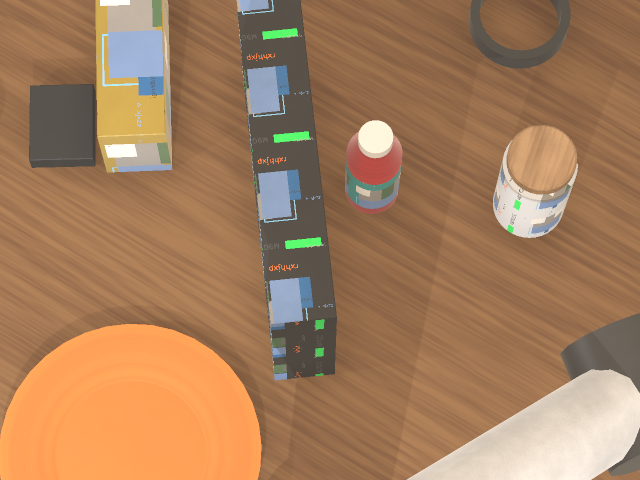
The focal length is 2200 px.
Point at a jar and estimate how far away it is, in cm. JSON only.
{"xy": [535, 181], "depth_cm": 188.3}
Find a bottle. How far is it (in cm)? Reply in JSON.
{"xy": [373, 168], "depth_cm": 191.3}
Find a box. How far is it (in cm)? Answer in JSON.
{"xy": [288, 188], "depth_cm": 181.7}
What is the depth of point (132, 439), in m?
1.951
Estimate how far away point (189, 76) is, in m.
2.056
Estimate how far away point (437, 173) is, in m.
2.029
